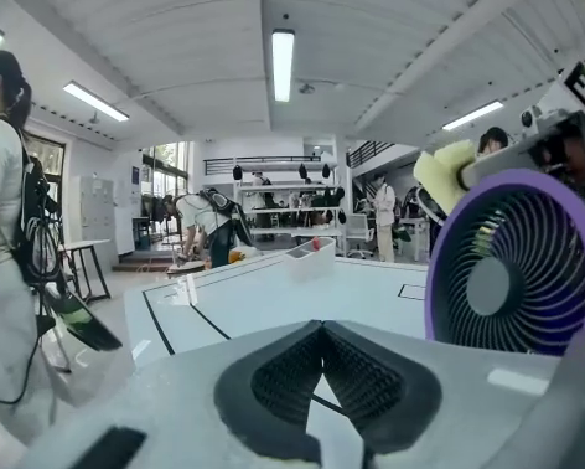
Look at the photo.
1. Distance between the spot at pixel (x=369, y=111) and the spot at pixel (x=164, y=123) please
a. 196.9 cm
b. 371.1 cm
b
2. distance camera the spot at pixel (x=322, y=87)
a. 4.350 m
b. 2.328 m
b
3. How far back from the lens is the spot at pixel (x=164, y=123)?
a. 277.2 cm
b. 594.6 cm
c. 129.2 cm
a
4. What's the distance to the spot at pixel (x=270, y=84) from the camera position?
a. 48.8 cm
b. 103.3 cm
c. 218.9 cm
c
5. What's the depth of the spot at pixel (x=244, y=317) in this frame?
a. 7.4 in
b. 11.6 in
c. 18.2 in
b
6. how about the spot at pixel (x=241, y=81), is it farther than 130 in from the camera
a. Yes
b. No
b
